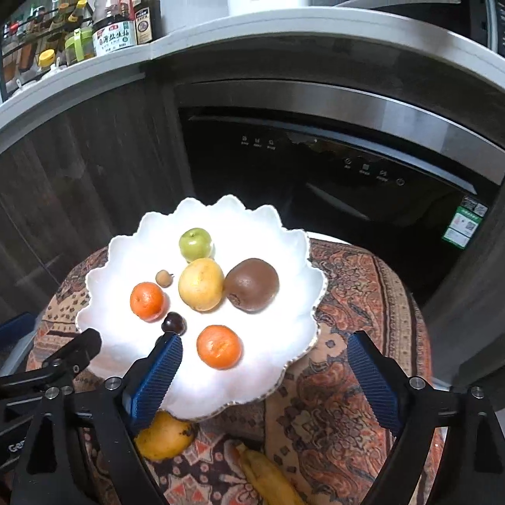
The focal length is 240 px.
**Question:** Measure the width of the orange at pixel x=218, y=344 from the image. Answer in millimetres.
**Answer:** roughly 47 mm

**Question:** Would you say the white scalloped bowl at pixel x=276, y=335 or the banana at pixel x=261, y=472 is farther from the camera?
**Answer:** the white scalloped bowl

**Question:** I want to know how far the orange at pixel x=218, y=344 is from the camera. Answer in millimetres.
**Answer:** roughly 227 mm

